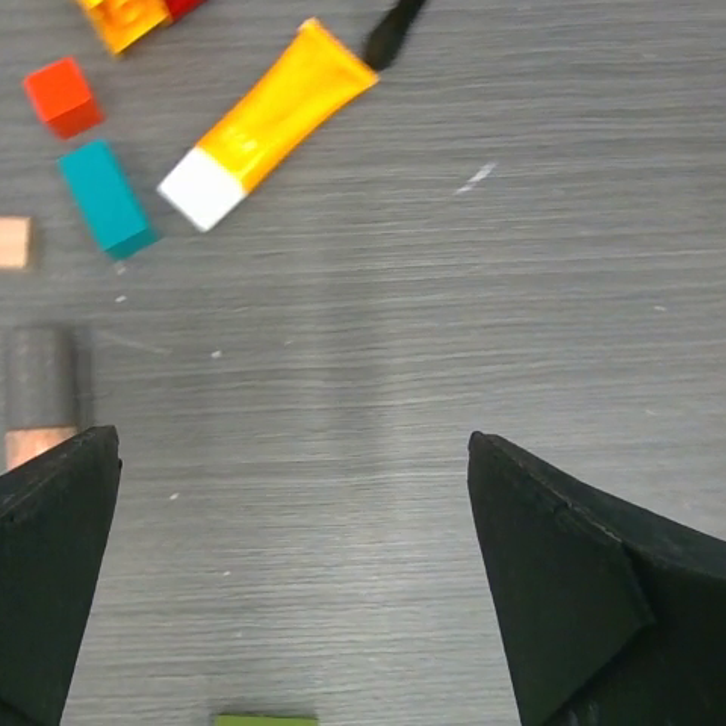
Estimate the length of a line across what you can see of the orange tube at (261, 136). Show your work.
Actual size: about 11.9 cm
Edge pixels: (186, 218), (345, 46)
Size in pixels = sqrt((345 - 186)^2 + (218 - 46)^2) = 234 px
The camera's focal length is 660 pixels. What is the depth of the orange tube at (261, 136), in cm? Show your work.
Depth = focal length * actual size / size in pixels = 660 * 11.9 / 234 = 33.6 cm
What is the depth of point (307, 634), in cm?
31.8
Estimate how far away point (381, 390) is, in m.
0.325
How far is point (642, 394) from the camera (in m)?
0.325
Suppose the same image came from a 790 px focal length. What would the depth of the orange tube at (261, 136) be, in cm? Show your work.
Depth = focal length * actual size / size in pixels = 790 * 11.9 / 234 = 40.2 cm
